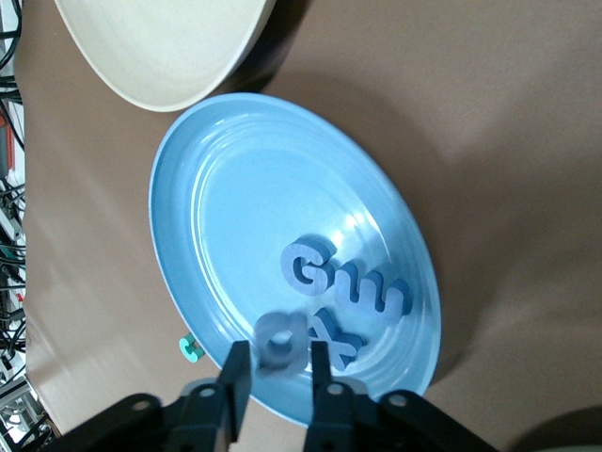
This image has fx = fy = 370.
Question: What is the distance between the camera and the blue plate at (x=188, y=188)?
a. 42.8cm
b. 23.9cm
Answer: b. 23.9cm

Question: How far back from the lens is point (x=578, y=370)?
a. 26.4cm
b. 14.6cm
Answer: b. 14.6cm

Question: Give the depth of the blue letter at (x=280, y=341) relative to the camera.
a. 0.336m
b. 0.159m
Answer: b. 0.159m

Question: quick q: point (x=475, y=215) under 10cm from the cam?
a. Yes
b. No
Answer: b. No

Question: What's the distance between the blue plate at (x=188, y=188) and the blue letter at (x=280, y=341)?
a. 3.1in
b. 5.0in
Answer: b. 5.0in

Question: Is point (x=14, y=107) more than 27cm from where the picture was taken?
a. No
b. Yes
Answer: b. Yes

